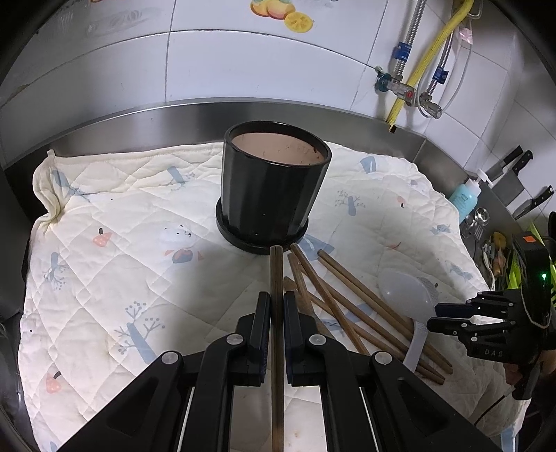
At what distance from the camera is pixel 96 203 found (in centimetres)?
22.1

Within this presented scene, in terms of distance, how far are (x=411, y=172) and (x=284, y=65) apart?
0.405 metres

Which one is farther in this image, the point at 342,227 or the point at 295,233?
the point at 342,227

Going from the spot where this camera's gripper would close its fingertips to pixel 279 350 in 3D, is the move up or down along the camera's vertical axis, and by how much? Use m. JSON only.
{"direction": "down", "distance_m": 0.029}

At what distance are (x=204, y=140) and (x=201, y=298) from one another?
216mm

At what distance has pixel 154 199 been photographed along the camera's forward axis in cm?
25.0

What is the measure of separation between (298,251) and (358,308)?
91 mm

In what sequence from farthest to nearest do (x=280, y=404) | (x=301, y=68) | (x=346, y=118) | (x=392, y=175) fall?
(x=392, y=175), (x=346, y=118), (x=301, y=68), (x=280, y=404)

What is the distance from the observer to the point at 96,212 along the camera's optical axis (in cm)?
21.3

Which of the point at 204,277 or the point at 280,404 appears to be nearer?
the point at 280,404

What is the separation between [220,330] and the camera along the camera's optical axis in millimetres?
172

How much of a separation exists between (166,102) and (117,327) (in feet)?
0.919

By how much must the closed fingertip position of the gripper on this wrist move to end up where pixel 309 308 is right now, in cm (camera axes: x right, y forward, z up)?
(3.1, 6.9, -3.0)

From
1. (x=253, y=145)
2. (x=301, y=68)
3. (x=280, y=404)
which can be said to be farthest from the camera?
(x=301, y=68)

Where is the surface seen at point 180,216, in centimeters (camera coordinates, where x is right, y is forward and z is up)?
(-12.0, 24.2, 3.1)

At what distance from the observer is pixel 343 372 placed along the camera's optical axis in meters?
0.061

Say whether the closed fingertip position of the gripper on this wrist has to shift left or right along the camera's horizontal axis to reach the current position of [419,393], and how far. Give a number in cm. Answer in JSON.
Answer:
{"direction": "right", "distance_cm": 4.5}

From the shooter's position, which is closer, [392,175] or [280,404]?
[280,404]

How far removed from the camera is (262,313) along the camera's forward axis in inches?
3.95

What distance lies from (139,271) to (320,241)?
0.213 metres

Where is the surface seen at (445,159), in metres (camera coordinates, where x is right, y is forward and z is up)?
(0.460, 0.425, 0.227)

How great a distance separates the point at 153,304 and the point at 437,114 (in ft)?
1.950

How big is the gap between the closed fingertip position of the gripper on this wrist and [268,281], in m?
0.085

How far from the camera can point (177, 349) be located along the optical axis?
0.152 meters

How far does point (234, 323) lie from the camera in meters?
0.179

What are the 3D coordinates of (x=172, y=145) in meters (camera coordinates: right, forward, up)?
(-0.148, 0.252, 0.134)

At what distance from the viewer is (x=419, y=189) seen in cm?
41.5
